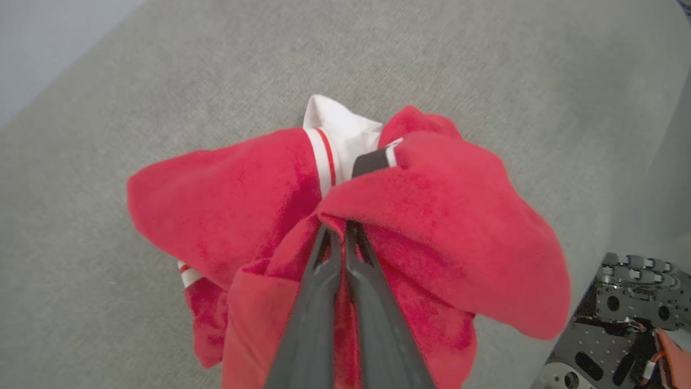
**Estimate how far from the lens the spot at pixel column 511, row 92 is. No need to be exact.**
0.23 m.

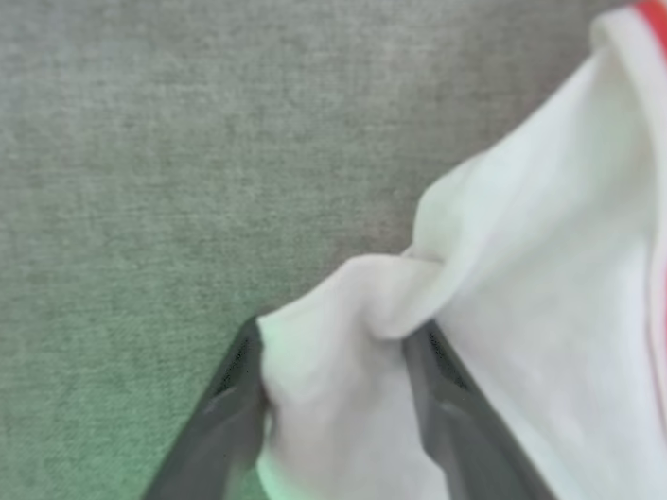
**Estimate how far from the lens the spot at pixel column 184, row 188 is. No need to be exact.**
0.09 m.

